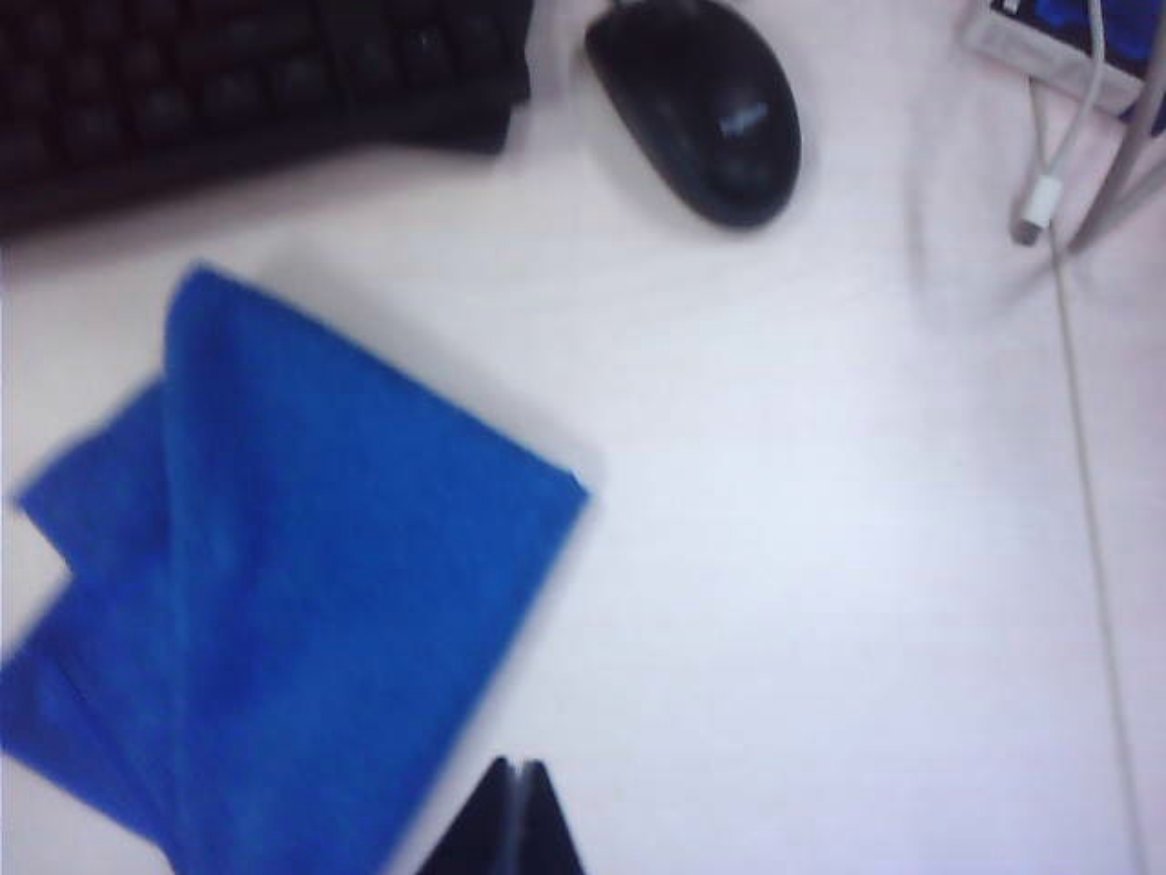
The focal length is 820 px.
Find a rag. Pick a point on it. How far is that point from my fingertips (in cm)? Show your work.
Where the fingertips would meet: pixel (517, 771), depth ≈ 9.5 cm
Rag: pixel (274, 582), depth ≈ 27.3 cm
Forward = object depth − fingertip depth = 27.3 − 9.5 = 17.8 cm
Right of the fingertips ≈ -9.7 cm
Down from the fingertips ≈ 0.9 cm
Distance = √(forward² + right² + down²) = √(17.8² + (-9.7)² + 0.9²) = 20.3 cm
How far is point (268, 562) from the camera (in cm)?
27.4
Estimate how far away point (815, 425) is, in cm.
32.1
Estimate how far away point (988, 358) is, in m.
0.333
